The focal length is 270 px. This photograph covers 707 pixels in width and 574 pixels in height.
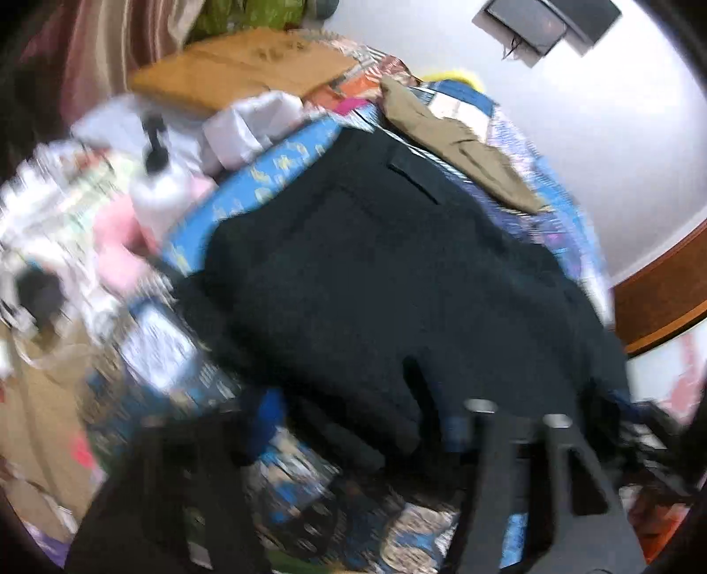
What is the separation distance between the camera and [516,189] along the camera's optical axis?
0.422 m

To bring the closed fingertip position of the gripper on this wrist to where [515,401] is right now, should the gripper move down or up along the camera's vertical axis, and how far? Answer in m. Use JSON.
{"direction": "down", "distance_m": 0.030}

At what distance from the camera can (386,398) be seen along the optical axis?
0.322 feet

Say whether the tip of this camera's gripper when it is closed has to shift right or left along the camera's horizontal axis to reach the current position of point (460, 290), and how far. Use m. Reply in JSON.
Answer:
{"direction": "right", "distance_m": 0.062}

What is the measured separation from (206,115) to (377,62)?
75.8cm

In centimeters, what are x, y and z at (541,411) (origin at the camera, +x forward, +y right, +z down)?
(12.0, 11.2, 7.6)

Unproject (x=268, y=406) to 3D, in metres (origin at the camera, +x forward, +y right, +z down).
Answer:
(0.084, -0.030, 0.042)

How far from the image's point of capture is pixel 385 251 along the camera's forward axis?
0.453 ft

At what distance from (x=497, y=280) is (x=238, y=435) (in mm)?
178

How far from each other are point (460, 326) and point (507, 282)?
72 millimetres

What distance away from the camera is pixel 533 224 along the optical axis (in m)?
0.361

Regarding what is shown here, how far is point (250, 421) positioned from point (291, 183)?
12.3 centimetres

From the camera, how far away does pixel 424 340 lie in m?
0.123

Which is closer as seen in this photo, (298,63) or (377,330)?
(377,330)

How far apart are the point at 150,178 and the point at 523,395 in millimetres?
334

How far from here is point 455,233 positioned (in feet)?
0.565

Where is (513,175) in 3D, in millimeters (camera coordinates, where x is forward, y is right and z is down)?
(445, 317, -217)

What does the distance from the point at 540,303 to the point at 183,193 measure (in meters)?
0.328

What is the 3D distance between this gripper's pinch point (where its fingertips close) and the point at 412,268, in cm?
5.5

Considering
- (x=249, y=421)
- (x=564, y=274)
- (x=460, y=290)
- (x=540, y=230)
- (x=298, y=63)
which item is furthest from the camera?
(x=298, y=63)

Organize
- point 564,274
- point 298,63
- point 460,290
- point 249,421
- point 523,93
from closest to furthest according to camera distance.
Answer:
point 249,421, point 460,290, point 564,274, point 298,63, point 523,93

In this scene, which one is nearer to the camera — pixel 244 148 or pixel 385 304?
pixel 385 304

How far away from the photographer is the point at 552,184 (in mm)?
616

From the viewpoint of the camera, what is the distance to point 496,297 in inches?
6.44

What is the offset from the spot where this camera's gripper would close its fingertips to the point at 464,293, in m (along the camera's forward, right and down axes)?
(0.022, 0.065, -0.029)

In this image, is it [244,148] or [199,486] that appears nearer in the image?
[199,486]

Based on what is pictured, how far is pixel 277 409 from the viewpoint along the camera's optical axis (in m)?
0.089
